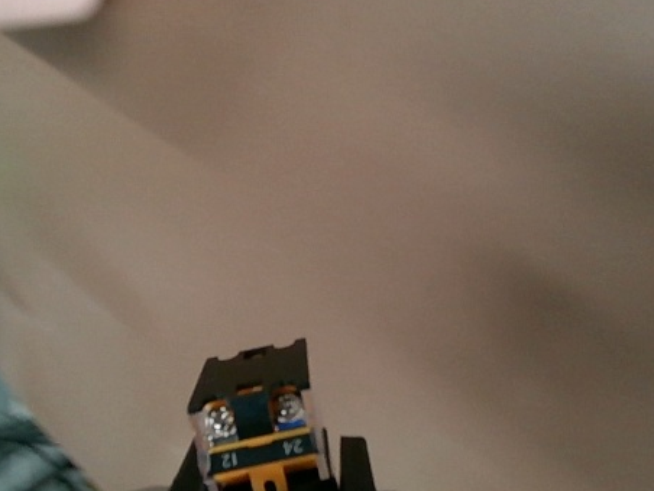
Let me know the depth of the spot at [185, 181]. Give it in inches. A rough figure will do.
The spot at [185, 181] sits about 19 inches away.
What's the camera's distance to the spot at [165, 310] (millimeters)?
564 millimeters, roughly.
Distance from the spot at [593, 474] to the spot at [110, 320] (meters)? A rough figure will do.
The distance is about 0.50 meters.
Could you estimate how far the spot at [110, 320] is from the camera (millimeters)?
Its depth is about 628 millimeters.
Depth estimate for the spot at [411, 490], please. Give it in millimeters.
That's 454 millimeters.
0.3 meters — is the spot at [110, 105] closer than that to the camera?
nope
